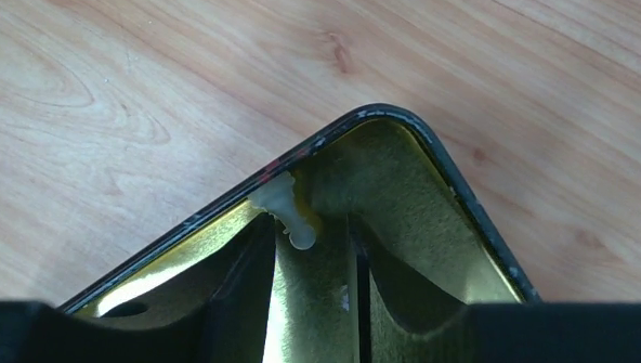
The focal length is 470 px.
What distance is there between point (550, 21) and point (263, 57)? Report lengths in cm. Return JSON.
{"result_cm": 9.4}
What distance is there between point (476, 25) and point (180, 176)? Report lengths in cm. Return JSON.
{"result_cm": 11.2}
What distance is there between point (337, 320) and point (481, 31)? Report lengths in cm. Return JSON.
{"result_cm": 10.7}
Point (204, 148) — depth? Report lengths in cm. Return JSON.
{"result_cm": 16.3}
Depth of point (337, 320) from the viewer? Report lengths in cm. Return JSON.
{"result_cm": 16.1}
